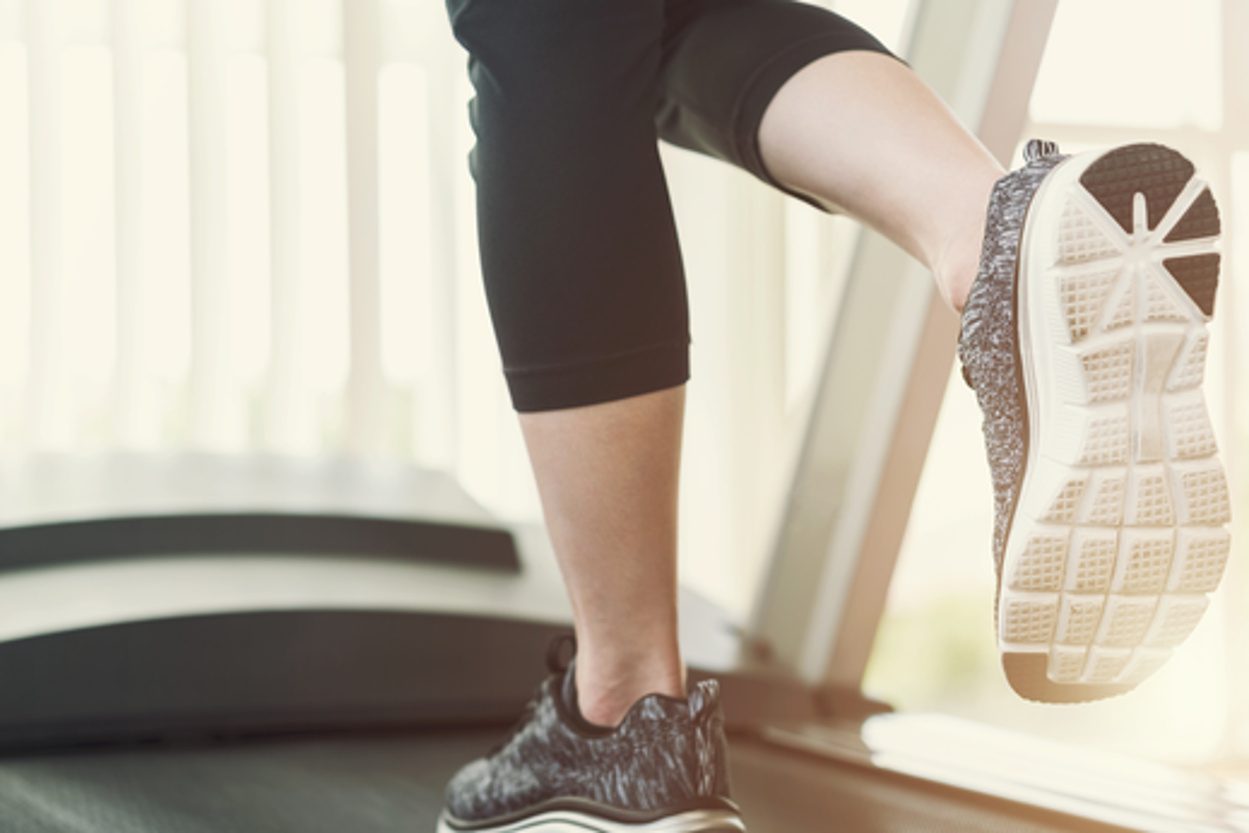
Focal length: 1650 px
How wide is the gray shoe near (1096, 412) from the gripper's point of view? 10 centimeters.
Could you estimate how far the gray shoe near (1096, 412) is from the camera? 75 centimeters.
